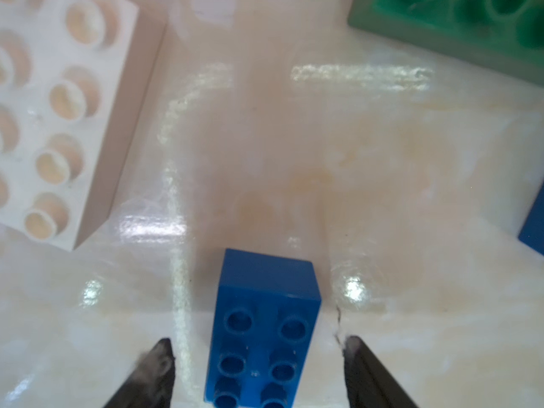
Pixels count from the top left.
Input: how much the gripper must go left-right, up-down and front-back for touching the white brick at <46, 97>? Roughly is fine.
Output: The fingertips need to go 5 centimetres left, 8 centimetres up and 1 centimetre forward.
Input: How far up or down in the gripper frame must the TCP shift to be aligned with the green brick at <534, 9>? Roughly is fine.
Output: Target offset 9 centimetres up.
Input: What advance is still needed to bring the fingertips level with the green brick at <534, 9>? Roughly is fine.
Output: Around 1 centimetre forward.
Input: What lateral offset do the fingertips have to make up to be aligned with the green brick at <534, 9>? Roughly is fine.
Output: From here, 6 centimetres right.
Input: For this image, determine the depth of the small blue brick at <263, 334>. Roughly is fine.
Output: About 8 centimetres from the camera.
